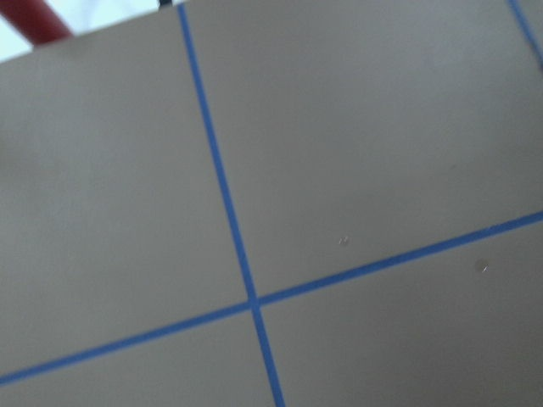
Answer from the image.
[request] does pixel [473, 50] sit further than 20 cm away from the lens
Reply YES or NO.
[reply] YES.
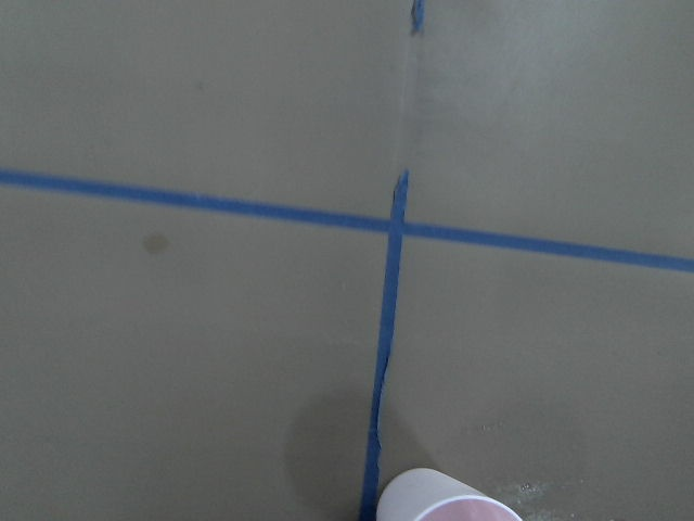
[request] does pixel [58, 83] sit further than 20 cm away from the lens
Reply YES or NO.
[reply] YES.
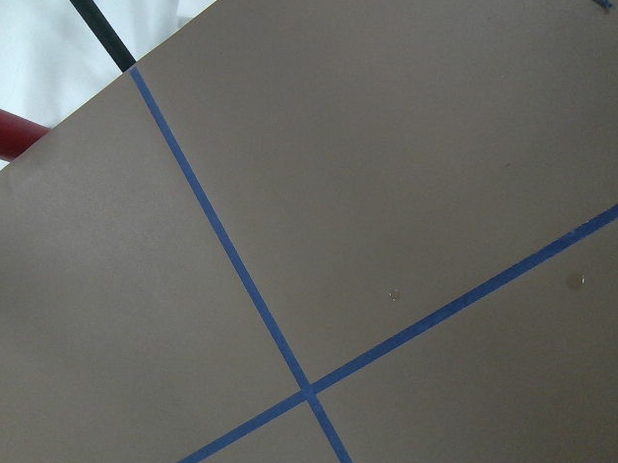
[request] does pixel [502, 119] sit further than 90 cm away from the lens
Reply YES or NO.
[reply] NO.
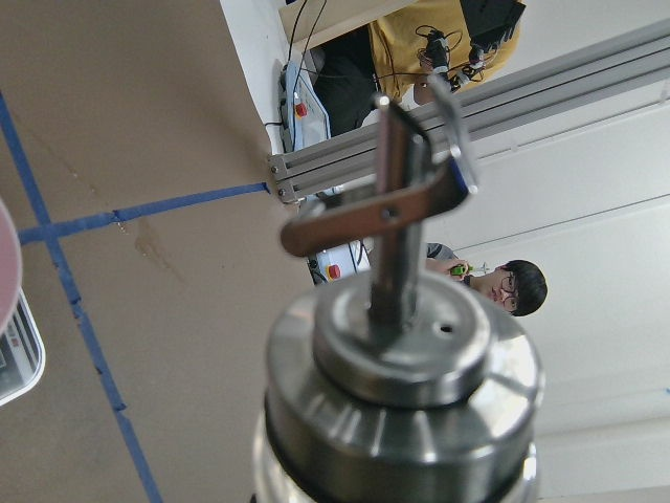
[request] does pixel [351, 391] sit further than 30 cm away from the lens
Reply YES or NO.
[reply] NO.
